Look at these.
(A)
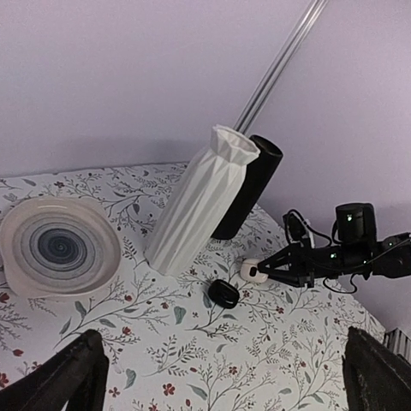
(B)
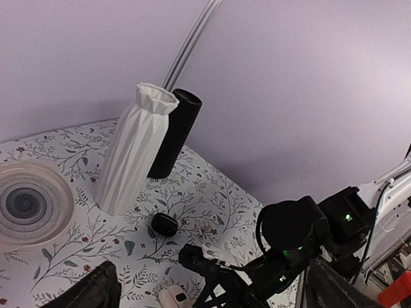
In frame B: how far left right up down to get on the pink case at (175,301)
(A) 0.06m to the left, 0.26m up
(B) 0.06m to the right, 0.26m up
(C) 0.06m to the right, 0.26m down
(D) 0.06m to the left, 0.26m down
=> D
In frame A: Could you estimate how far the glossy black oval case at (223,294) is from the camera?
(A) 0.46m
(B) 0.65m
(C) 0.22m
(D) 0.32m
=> A
